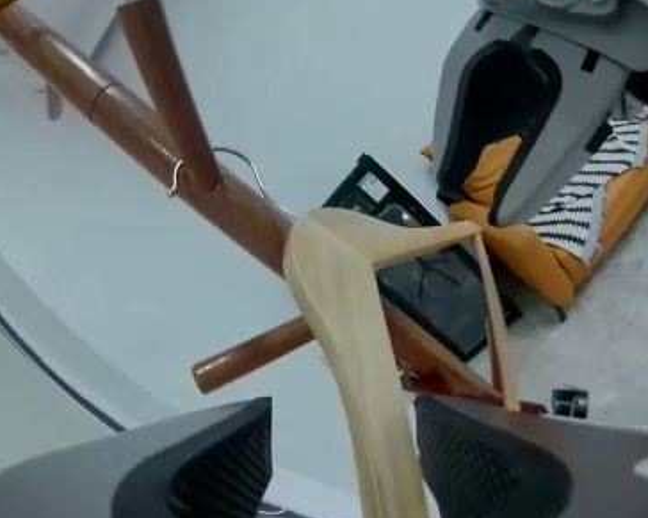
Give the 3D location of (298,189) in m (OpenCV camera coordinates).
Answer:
(-0.134, -0.359, 1.363)

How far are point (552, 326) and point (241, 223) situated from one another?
1.343 meters

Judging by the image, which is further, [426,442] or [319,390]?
[319,390]

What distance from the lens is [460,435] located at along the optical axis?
0.061 metres

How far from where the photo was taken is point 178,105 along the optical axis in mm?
99

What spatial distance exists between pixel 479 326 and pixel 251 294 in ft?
3.469

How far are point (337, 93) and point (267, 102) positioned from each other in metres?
0.345

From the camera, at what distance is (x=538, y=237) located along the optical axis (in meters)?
0.749

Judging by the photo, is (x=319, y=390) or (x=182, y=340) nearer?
(x=182, y=340)

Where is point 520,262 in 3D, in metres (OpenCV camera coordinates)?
(0.716, 0.009, 0.840)

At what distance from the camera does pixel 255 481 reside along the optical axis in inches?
2.92

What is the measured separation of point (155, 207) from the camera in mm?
1002

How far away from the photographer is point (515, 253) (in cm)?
82.9

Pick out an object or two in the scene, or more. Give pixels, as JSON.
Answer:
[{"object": "hanger", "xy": [371, 403]}]

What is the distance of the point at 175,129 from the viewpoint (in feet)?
0.355

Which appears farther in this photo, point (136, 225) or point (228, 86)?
point (228, 86)

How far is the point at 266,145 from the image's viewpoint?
1.299 meters

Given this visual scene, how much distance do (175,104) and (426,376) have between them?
0.222 meters
